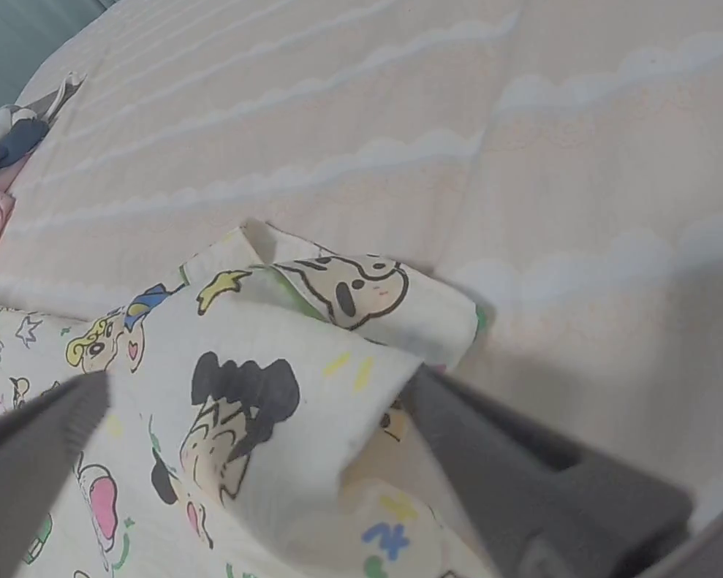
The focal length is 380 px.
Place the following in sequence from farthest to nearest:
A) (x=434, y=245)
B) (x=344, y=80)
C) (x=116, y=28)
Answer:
(x=116, y=28) → (x=344, y=80) → (x=434, y=245)

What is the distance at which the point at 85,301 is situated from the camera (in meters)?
0.23

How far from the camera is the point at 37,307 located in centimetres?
25.6

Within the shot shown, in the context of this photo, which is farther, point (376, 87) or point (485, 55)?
point (376, 87)

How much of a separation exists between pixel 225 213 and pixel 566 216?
0.579 feet

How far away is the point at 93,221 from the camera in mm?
274

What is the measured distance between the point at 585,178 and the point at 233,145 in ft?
0.69

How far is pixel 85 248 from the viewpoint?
0.26 metres

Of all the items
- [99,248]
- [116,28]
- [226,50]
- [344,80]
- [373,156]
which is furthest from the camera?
[116,28]

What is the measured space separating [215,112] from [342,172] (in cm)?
15.1

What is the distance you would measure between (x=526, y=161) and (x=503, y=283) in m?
0.05

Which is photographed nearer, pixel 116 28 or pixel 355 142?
pixel 355 142

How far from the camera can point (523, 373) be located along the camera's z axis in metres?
0.13

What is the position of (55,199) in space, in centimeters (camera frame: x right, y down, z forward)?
(-34.6, -8.6, 33.1)

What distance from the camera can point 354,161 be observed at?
0.628 ft

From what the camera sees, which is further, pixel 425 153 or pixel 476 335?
pixel 425 153

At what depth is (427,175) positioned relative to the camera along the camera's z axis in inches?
6.72

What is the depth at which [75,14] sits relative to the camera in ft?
3.14

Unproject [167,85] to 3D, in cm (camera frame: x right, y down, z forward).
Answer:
(-20.3, -21.5, 32.8)

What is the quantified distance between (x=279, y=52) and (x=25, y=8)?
1723 millimetres

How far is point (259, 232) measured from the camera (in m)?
0.20

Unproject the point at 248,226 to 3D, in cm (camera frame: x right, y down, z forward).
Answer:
(-6.1, -3.3, 20.2)

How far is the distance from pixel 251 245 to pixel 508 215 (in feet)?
0.40
